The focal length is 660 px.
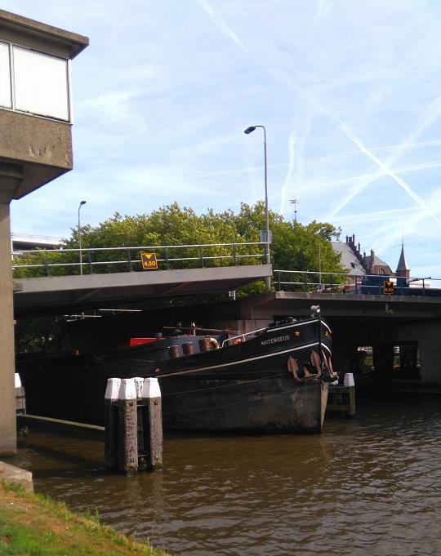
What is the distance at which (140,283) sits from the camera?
23.5m

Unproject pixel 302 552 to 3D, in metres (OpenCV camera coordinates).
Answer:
(1.12, 3.75, 9.06)

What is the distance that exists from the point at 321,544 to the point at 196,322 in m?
20.4

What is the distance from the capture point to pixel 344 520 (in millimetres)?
10562

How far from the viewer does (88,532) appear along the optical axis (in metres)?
7.27

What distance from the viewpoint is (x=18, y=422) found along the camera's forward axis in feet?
66.2

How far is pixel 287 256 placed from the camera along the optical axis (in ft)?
180

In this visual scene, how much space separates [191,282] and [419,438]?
412 inches

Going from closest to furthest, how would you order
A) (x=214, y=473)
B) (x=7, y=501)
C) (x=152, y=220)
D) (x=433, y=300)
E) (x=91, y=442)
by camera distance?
(x=7, y=501), (x=214, y=473), (x=91, y=442), (x=433, y=300), (x=152, y=220)

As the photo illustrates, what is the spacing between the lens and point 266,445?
17906 millimetres

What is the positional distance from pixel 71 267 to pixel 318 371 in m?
29.8

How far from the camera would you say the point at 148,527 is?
10141 millimetres

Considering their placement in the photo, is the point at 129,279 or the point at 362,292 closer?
the point at 129,279

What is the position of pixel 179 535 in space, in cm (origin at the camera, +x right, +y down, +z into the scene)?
(-61, 380, 979)

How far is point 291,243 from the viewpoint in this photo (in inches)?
2165

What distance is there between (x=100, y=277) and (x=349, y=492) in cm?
1265

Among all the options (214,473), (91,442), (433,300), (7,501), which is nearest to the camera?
(7,501)

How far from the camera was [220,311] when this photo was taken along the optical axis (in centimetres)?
2825

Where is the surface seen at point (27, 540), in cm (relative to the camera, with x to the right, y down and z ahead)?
(-185, 252, 635)

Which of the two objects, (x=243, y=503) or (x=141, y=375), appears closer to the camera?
(x=243, y=503)

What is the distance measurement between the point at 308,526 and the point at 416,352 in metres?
36.7

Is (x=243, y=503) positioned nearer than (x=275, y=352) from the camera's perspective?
Yes

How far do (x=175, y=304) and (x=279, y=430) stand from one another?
23.7 m
